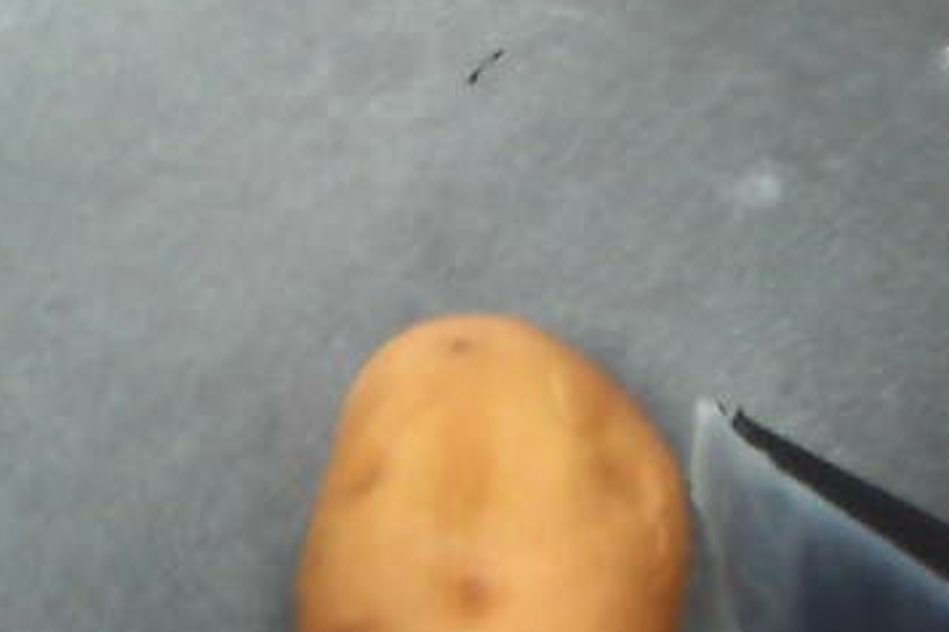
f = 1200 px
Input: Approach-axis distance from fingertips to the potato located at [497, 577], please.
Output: 33 millimeters.
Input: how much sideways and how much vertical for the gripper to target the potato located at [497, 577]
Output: Slide 29 millimeters to the right and 46 millimeters down.
